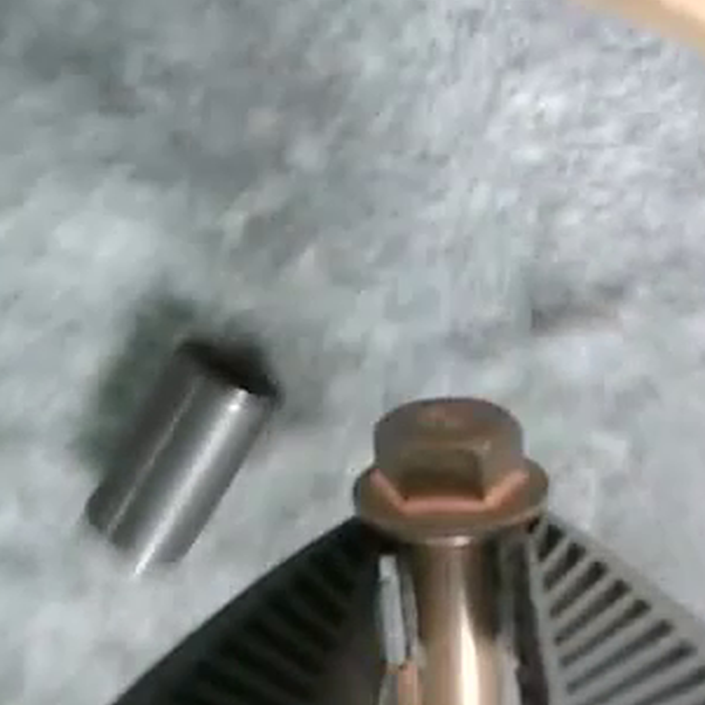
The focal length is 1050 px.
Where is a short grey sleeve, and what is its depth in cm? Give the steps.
Pixel: (183, 453)
Endpoints: (122, 553), (245, 345)
Apparent size = √((245 - 122)² + (553 - 345)²) = 242 px
Physical size ≈ 3.7 cm
Distance = focal length · physical size / apparent size = 1050 · 3.7 / 242 = 16.1 cm
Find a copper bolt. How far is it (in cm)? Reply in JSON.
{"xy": [450, 516], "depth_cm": 11.8}
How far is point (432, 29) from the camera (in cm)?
15.1
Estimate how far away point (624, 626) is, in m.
0.10
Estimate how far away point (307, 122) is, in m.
0.15
